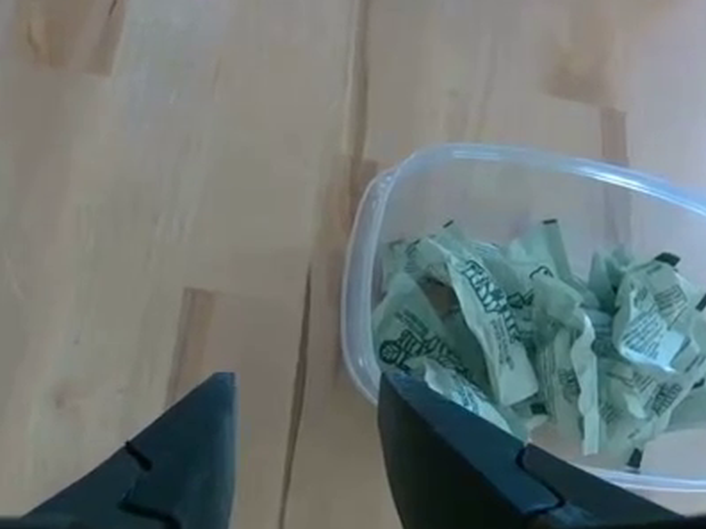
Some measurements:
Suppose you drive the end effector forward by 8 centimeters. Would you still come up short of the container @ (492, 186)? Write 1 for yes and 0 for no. 1
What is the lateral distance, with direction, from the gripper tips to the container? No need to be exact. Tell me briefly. Around 8 centimeters right.
